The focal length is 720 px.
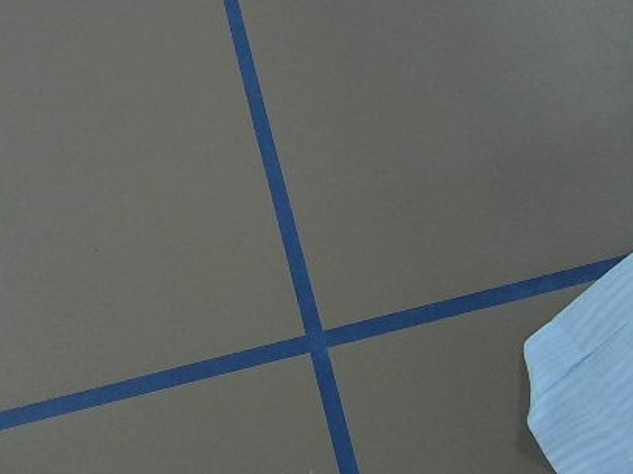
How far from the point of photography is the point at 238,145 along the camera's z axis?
453mm

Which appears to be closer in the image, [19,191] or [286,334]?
[286,334]

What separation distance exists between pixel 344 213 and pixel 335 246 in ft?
0.070

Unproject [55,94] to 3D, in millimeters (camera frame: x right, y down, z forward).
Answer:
(-173, -95, 469)

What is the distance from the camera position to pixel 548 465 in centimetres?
39.2

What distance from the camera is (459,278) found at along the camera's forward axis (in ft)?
1.389

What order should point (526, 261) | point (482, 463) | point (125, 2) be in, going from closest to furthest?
point (482, 463), point (526, 261), point (125, 2)

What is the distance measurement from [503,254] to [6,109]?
0.329m

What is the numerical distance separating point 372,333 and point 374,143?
118 mm

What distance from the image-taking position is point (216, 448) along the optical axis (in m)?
0.399

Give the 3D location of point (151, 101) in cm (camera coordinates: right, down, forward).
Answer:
(-10.8, -8.8, 46.5)

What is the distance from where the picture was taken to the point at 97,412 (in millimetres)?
406

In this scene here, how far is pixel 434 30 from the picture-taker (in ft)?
1.555

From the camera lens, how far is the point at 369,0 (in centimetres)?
48.3

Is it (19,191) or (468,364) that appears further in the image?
(19,191)

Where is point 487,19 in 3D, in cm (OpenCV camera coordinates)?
(11.3, -14.4, 47.5)

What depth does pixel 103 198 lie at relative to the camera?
44.5cm

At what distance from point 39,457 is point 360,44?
31.6cm

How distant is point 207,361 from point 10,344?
117 mm

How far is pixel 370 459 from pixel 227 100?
0.234 m

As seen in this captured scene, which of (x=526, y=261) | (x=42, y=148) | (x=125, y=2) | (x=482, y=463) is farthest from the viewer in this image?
(x=125, y=2)

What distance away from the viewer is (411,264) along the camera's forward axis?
427mm

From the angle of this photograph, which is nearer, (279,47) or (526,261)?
(526,261)
